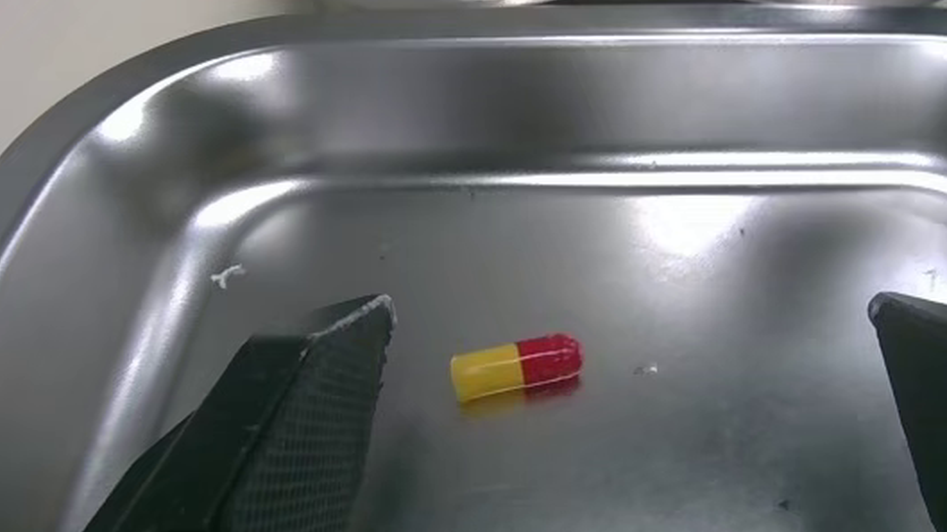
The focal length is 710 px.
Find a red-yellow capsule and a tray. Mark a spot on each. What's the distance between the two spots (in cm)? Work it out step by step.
Red-yellow capsule: pixel (528, 364), depth ≈ 11.5 cm
Tray: pixel (688, 188), depth ≈ 14.3 cm
Gap across the image ≈ 4.4 cm
Depth gap = 14.3 - 11.5 = 2.8 cm
Straight-line distance = √(gap across the image² + depth gap²) = √(4.4² + 2.8²) = 5.2 cm
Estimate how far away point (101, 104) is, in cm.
12.6
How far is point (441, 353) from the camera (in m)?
0.119
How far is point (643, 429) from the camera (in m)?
0.110
